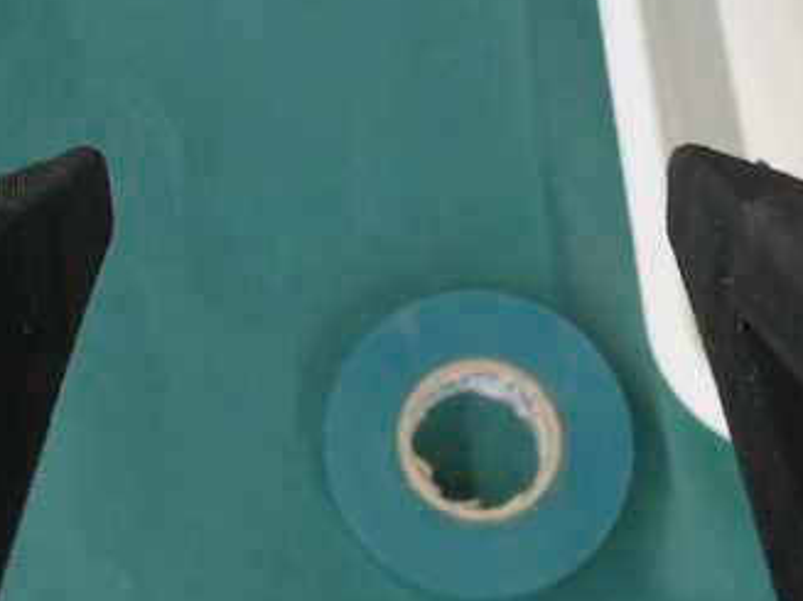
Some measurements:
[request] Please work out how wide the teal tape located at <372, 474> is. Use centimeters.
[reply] Close to 7.1 cm.
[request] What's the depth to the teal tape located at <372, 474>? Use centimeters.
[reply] 35.7 cm from the camera.
